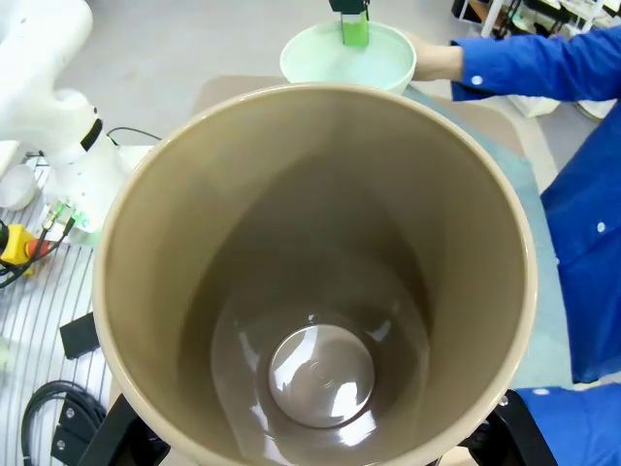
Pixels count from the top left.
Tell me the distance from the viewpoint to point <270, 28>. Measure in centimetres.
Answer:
211 cm
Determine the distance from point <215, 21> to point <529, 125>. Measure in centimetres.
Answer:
228 cm
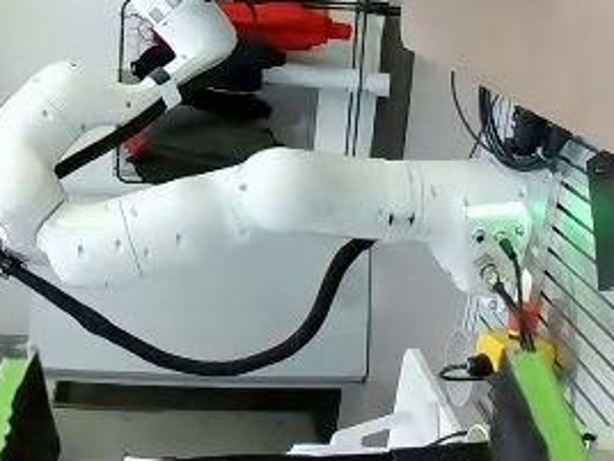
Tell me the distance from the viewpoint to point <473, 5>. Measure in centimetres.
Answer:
92 cm
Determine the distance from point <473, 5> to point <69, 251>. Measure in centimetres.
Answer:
57 cm
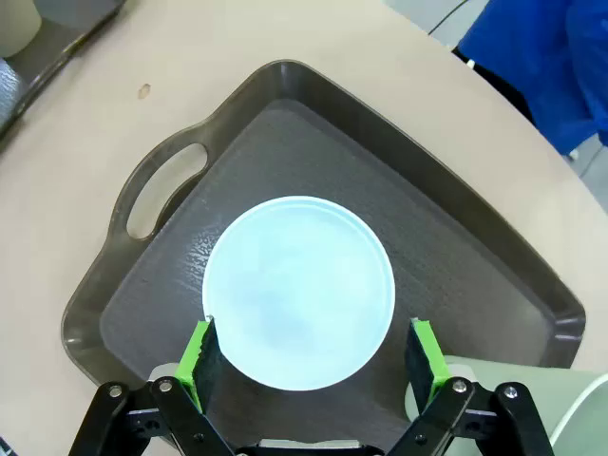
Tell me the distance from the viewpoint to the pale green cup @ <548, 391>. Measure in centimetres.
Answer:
12 cm
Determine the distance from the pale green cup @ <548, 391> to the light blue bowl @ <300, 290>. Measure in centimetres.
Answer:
14 cm
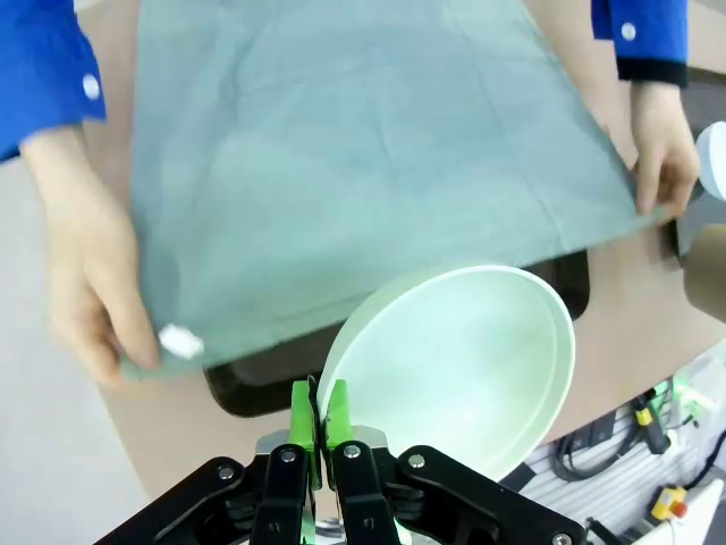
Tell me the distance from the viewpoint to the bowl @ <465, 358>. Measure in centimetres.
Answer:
17 cm
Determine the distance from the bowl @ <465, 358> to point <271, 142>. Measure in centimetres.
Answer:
26 cm
